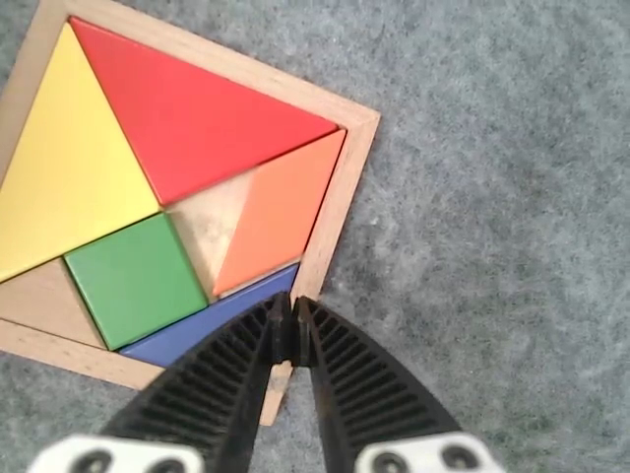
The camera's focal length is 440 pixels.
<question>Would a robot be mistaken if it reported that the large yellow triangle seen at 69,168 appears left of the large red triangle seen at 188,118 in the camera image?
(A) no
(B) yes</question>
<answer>A</answer>
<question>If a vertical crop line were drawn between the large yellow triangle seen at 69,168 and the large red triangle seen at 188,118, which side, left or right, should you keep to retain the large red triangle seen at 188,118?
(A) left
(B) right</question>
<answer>B</answer>
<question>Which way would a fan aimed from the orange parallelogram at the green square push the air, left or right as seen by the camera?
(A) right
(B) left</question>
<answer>B</answer>
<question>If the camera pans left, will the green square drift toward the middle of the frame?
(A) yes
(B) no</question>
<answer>A</answer>
